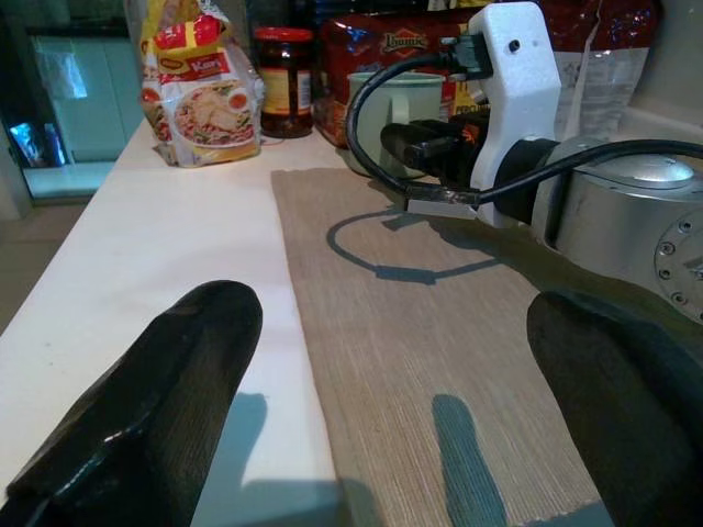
Estimate the camera's range to the spot at 342,379.
=> approximately 18.7 centimetres
Could you estimate how far the spot at 505,247 is from the camera?
=> approximately 28.8 centimetres
What's the distance from my viewpoint to the spot at 554,453?
=> approximately 15.9 centimetres
